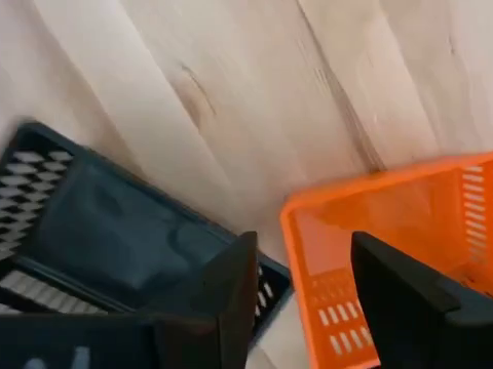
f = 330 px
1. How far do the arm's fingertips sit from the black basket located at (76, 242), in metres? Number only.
0.174
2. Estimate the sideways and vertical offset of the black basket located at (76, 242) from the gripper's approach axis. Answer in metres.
0.140 left, then 0.052 down
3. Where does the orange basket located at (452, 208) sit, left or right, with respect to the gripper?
right
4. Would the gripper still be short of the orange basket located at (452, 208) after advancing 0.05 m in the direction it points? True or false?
true
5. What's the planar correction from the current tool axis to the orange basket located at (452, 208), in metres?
0.116 right, then 0.045 down
